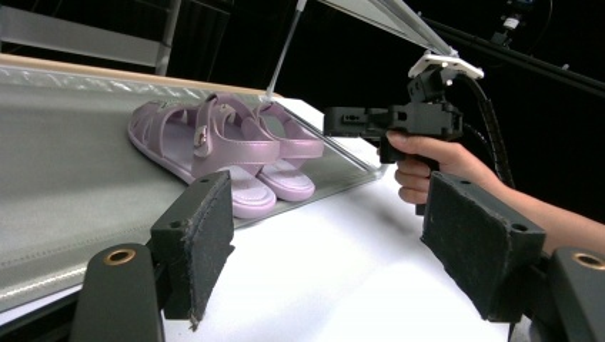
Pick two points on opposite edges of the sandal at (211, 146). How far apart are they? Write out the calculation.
Actual size ≈ 8.4 cm
Edges: (187, 183), (241, 103)
Size in pixels = sqrt((241 - 187)^2 + (183 - 103)^2) = 97 px
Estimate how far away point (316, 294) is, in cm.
22.2
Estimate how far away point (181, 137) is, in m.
0.304
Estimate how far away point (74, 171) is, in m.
0.223
